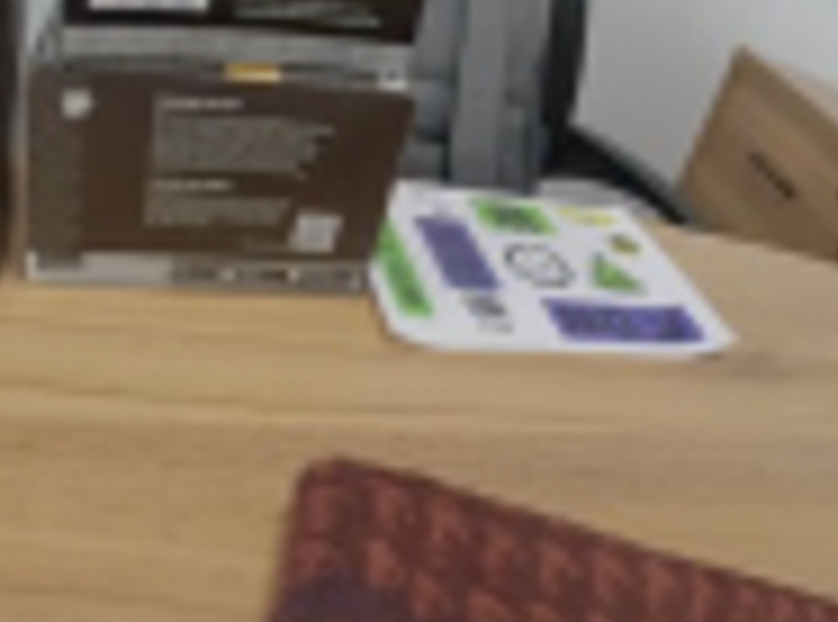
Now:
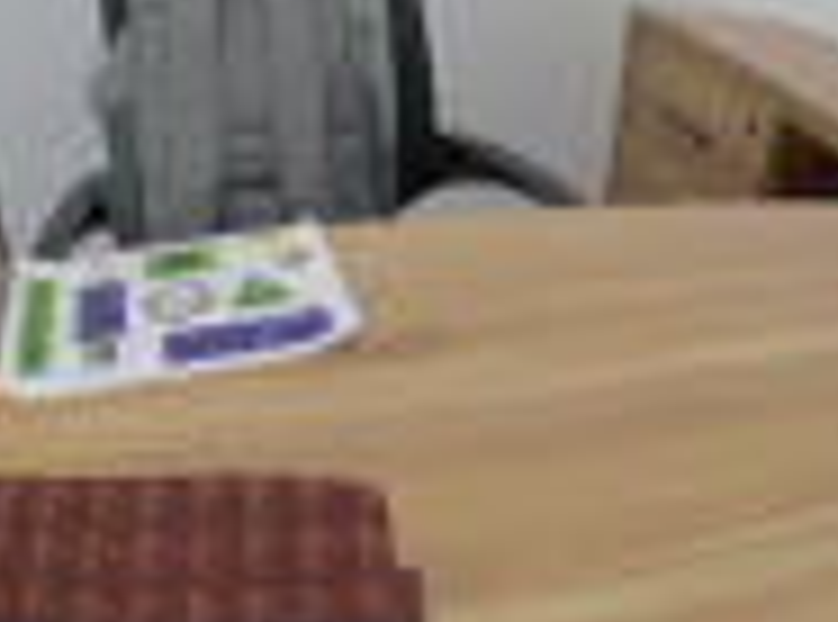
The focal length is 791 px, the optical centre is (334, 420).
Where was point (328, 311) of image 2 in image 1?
[690, 315]
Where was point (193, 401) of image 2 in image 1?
[609, 387]
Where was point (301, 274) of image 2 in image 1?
[641, 267]
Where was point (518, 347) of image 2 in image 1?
[831, 390]
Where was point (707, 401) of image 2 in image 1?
out of view
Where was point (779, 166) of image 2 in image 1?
out of view
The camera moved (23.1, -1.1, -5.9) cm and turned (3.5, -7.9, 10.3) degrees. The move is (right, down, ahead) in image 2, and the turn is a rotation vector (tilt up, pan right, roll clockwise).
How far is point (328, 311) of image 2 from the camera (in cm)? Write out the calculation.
Match in image 1: (690, 315)
Lens distortion: too large to triangulate
Depth: about 42.0 cm
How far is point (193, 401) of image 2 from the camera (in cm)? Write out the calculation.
Match in image 1: (609, 387)
Lens distortion: too large to triangulate
Depth: about 37.2 cm
